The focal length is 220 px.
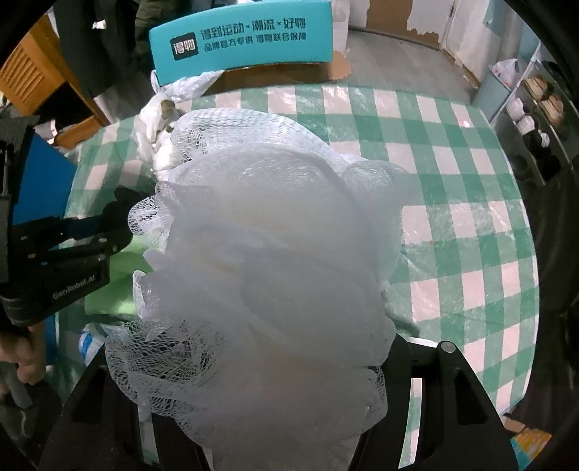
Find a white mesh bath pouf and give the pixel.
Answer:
(267, 260)

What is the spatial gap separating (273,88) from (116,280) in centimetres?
24.8

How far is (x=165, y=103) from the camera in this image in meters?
0.161

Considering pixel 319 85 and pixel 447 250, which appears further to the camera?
pixel 319 85

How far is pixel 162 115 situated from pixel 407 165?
0.791 feet

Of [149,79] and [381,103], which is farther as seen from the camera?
[149,79]

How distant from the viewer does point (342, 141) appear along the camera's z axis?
0.202 metres

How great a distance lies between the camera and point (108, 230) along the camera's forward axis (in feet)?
0.459

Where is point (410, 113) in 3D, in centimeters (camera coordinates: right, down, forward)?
(15.1, -14.0, 19.9)

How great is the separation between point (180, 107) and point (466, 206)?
0.336 m

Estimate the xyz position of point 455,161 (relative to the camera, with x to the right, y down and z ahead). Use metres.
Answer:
(0.196, -0.082, 0.183)

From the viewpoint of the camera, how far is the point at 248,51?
302 mm

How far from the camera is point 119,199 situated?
0.159 meters

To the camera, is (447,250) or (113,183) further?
(113,183)

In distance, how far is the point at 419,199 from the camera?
18.3cm

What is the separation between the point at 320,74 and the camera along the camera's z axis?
377 mm

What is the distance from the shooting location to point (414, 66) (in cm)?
77.1

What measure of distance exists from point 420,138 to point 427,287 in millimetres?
159
